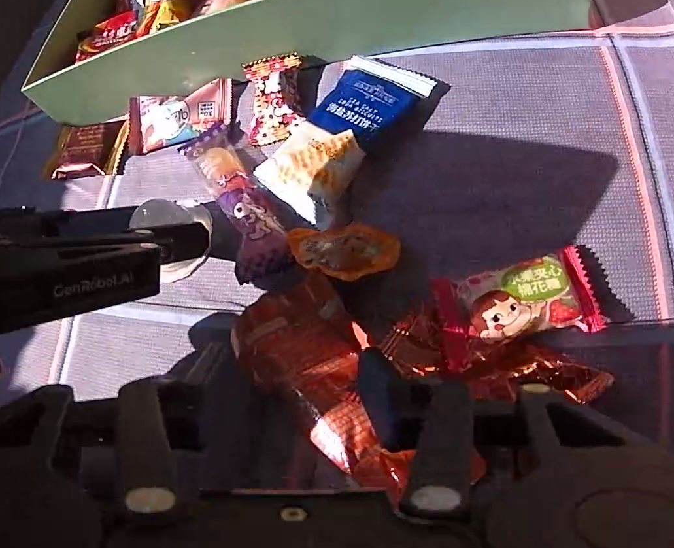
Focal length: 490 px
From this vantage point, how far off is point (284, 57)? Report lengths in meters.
0.263
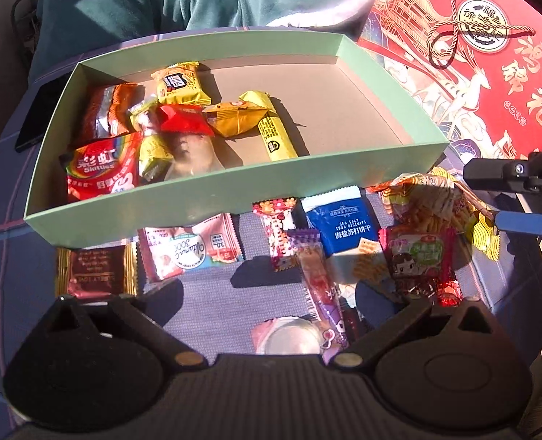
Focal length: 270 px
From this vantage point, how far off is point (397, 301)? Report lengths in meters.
0.095
